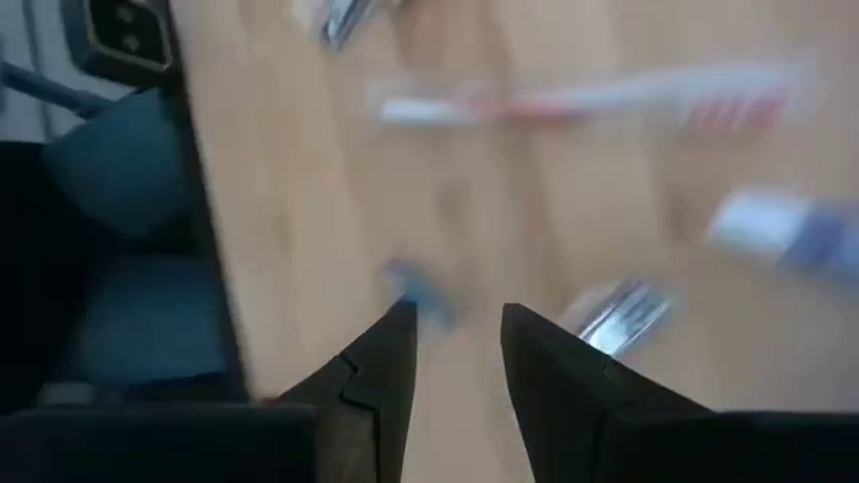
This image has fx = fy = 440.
Input: Follow the gripper's pointing line: does it get within 3 cm of the red toothbrush @ 577,99?
A) No
B) Yes
Output: A)
Input: Does the robot need to move its hand up or down, as its camera sees things, to point at the tube @ 777,235?
A) down
B) up
Output: B)
Input: How far forward until the jaws are level with the red toothbrush @ 577,99?
A) 13.1 cm
B) 9.2 cm
Output: B)
Input: Along the line the hand is pointing, how far ahead of the fingertips does the razor @ 418,290 lie?
A) 6.3 cm
B) 9.6 cm
C) 21.7 cm
D) 14.4 cm
Output: B)
Input: How far left or right should I steer the arm to line up with the razor @ 418,290?
Output: Left: 1.5 cm.
Input: Estimate depth: the tube @ 777,235.
A) 28.9 cm
B) 13.8 cm
Output: B)
